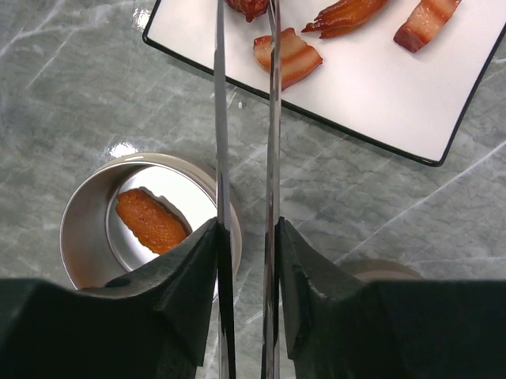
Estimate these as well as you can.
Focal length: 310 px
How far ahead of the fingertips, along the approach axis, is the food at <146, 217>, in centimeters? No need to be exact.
4
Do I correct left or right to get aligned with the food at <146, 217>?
left
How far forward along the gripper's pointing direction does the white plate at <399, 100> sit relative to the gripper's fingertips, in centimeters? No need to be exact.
10
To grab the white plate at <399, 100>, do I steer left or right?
right
